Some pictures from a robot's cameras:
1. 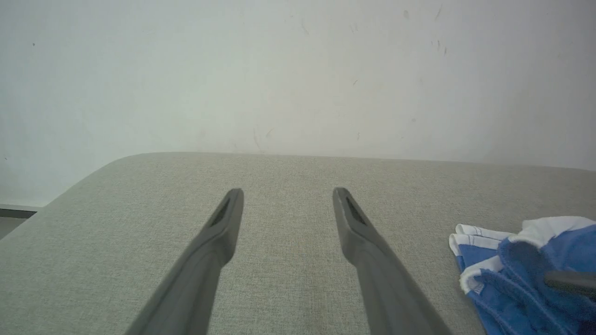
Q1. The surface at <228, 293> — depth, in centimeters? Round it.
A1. 20

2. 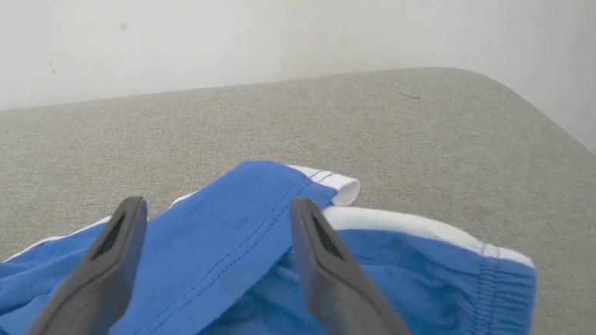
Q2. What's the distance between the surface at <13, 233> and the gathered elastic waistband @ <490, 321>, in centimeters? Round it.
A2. 27

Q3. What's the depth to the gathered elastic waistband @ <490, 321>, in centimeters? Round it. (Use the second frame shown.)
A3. 15

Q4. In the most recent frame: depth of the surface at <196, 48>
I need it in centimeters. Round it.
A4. 52

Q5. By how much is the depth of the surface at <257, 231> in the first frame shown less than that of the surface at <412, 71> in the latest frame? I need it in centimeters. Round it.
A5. 22

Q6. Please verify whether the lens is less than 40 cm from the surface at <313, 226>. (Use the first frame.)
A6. yep

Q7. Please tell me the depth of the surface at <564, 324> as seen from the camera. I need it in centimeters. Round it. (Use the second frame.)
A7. 22

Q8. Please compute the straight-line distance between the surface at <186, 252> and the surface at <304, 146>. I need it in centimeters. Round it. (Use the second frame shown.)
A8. 17

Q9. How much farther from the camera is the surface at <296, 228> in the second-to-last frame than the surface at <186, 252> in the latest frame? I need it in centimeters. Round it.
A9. 10

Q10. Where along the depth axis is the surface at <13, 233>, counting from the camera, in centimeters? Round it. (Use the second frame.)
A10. 22

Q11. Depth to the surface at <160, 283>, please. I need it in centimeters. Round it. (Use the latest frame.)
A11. 15

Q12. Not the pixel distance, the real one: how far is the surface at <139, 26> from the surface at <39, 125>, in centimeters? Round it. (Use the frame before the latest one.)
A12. 45

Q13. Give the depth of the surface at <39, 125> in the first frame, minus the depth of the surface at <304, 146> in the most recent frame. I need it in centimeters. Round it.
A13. 30

